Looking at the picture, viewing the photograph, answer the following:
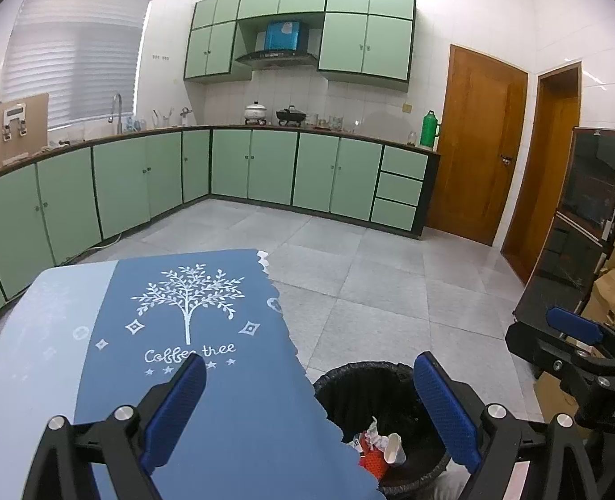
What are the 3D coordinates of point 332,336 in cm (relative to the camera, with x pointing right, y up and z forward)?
(10.8, -36.2, 111.1)

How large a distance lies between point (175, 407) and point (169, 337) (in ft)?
1.064

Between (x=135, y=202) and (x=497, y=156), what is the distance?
3.304m

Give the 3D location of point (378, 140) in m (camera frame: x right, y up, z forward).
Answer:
(0.563, 0.892, 2.048)

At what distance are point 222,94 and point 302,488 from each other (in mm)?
3475

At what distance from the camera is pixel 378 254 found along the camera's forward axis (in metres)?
1.886

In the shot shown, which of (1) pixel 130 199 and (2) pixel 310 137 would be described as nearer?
(1) pixel 130 199

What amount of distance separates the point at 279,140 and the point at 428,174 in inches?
51.31

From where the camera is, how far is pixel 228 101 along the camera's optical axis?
2.791 m

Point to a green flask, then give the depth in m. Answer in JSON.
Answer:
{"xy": [429, 128], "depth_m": 1.942}

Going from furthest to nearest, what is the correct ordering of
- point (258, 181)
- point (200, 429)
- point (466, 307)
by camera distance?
point (258, 181) > point (466, 307) > point (200, 429)

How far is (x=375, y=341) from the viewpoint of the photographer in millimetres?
1099

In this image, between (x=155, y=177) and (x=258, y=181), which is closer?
(x=155, y=177)

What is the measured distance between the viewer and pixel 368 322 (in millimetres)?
1208

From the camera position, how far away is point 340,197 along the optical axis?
7.668 feet

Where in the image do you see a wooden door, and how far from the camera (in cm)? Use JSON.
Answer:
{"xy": [475, 153], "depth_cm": 224.9}

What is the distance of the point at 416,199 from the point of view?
2.123 metres

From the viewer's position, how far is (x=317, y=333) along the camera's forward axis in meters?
1.115

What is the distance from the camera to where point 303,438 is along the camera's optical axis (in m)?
0.240
